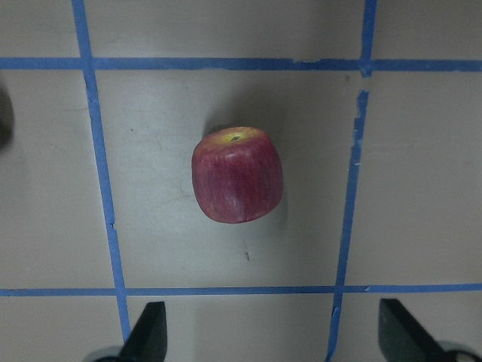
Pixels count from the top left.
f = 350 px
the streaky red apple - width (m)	0.07
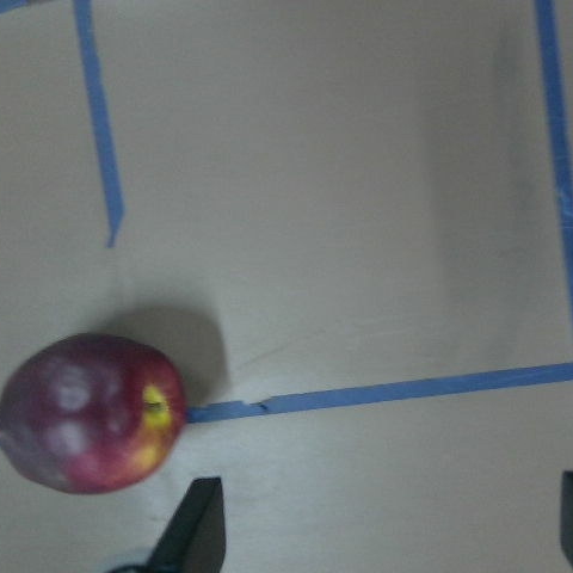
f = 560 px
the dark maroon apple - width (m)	0.08
